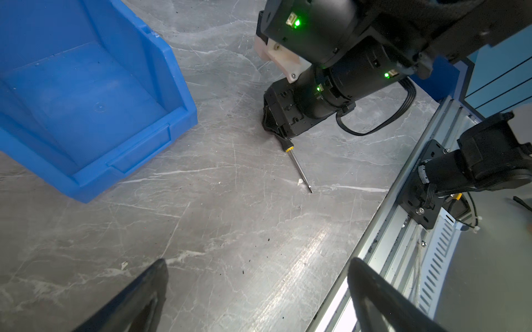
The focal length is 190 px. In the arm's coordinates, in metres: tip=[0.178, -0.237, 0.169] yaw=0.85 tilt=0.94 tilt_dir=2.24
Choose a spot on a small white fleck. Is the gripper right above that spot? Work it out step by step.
Small white fleck: at (300, 181)
Spot straight below the gripper: (228, 264)
Offset right in the picture ≈ 0.106 m
Offset up in the picture ≈ 0.109 m
Picture right, in the arm's axes = (cos(yaw), sin(yaw)) = (cos(0.85), sin(0.85)) = (0.660, 0.751)
Picture up, in the arm's axes = (-sin(yaw), cos(yaw)) = (-0.751, 0.660)
Move = offset right * picture right + offset up * picture up = 0.106 * (0.660, 0.751) + 0.109 * (-0.751, 0.660) = (-0.012, 0.152) m
Goal = tip + move = (0.178, -0.237) + (-0.012, 0.152) = (0.166, -0.085) m
Length of the move = sqrt((-0.012)^2 + 0.152^2) = 0.152 m
Lined up (within 0.02 m)? 0.152 >= 0.02, so no
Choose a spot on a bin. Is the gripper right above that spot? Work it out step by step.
Bin: at (173, 86)
Spot straight below the gripper: (228, 264)
Offset right in the picture ≈ -0.084 m
Offset up in the picture ≈ 0.174 m
Picture right, in the arm's axes = (cos(yaw), sin(yaw)) = (cos(0.85), sin(0.85)) = (0.660, 0.751)
Picture up, in the arm's axes = (-sin(yaw), cos(yaw)) = (-0.751, 0.660)
Move = offset right * picture right + offset up * picture up = -0.084 * (0.660, 0.751) + 0.174 * (-0.751, 0.660) = (-0.186, 0.052) m
Goal = tip + move = (0.178, -0.237) + (-0.186, 0.052) = (-0.008, -0.185) m
Length of the move = sqrt((-0.186)^2 + 0.052^2) = 0.193 m
Lined up (within 0.02 m)? 0.193 >= 0.02, so no
